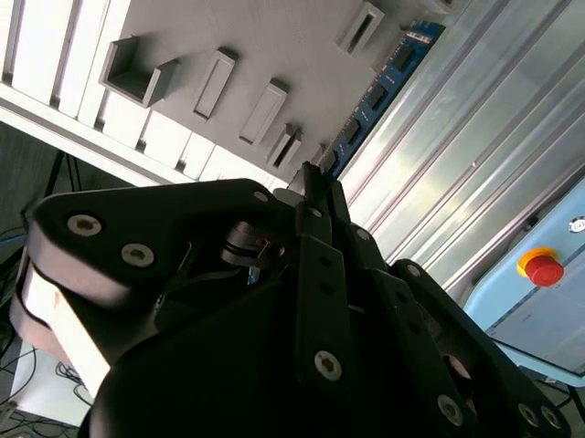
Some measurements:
**How far back from the lens is pixel (315, 140)? (Unit: cm) Just the number.**
32.1

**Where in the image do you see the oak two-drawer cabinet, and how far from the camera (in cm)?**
not in the image

**Is a red mushroom button visible?**
yes

